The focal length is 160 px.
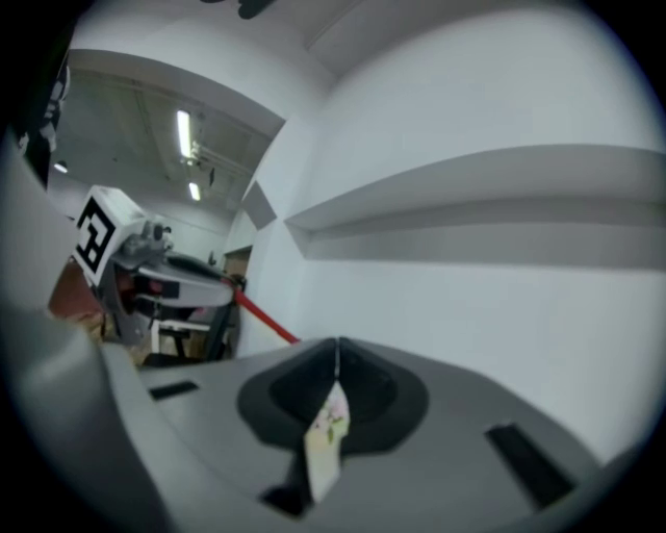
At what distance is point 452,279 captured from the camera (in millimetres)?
305

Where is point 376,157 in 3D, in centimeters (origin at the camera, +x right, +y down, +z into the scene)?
(9.7, -25.5, 33.6)

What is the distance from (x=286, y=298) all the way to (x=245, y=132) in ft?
9.81

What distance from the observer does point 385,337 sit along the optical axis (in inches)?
15.18

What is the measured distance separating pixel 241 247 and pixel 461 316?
200.7 centimetres

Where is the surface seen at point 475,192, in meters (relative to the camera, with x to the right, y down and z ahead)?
(0.299, -0.152, 0.257)

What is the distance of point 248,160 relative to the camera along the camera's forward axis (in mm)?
2448

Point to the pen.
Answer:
(266, 316)

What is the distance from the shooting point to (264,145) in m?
2.07

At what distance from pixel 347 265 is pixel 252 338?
20.48 inches

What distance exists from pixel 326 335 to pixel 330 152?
27.17 inches

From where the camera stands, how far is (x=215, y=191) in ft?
12.52

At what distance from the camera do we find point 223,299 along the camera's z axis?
5.72 inches

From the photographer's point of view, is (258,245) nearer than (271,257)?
No

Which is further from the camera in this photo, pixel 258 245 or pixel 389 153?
pixel 258 245

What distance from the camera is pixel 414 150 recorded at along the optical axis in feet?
0.84

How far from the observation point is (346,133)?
486 millimetres

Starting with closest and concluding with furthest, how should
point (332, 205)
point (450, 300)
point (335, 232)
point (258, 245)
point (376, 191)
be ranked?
point (450, 300) → point (376, 191) → point (332, 205) → point (335, 232) → point (258, 245)
